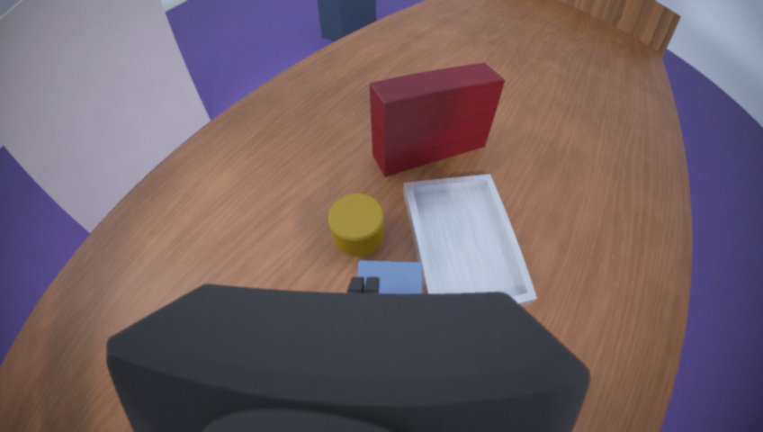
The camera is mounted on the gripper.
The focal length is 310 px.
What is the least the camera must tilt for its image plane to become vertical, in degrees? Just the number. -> 57
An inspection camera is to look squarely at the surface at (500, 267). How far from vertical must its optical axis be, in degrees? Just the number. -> 0
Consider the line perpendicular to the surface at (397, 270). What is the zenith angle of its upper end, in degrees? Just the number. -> 0
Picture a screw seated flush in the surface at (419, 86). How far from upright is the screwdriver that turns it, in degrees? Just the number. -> 0
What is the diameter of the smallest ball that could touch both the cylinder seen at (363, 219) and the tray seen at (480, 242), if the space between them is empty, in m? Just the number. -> 0.020
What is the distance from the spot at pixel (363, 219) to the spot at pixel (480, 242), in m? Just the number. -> 0.086
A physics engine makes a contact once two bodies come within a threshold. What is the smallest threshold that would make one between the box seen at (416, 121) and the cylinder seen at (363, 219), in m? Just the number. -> 0.038
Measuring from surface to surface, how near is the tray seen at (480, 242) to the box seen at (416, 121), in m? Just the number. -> 0.020
